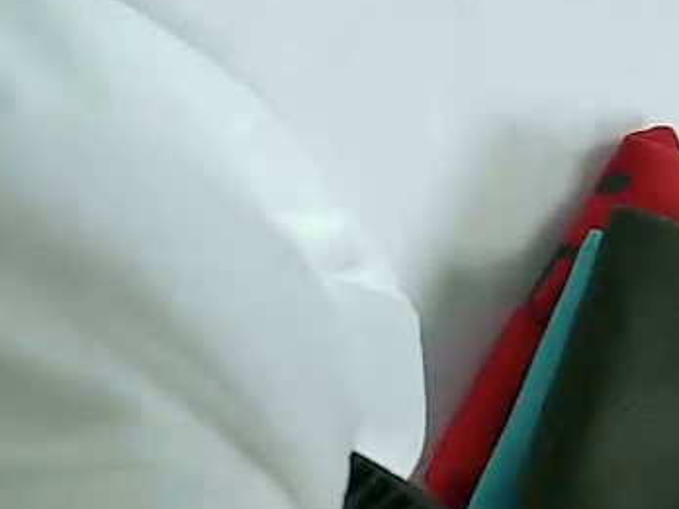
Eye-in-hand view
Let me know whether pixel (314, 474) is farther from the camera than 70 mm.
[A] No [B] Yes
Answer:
[B]
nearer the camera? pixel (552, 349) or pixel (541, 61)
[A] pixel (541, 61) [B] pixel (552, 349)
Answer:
[B]
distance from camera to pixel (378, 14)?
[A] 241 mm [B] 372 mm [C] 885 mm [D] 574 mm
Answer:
[A]
